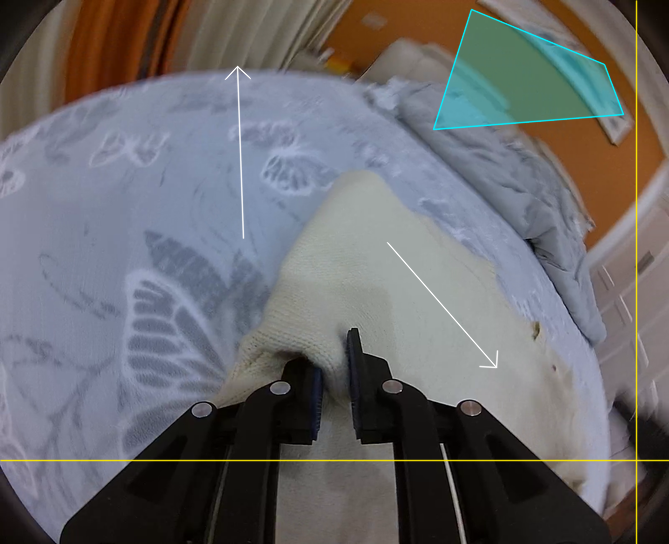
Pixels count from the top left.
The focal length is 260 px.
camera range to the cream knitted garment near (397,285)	7.1 inches.
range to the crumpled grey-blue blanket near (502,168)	29.1 inches.
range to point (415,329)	6.4 inches.
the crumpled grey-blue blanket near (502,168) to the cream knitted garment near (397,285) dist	35.0 inches.
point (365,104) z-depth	23.5 inches.
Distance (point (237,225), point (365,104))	25.5 inches.
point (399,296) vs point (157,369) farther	Point (399,296).
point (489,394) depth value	6.6 inches.
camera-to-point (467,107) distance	35.4 inches.
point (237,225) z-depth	5.5 inches.
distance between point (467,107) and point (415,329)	48.4 inches.
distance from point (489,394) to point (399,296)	4.7 inches.
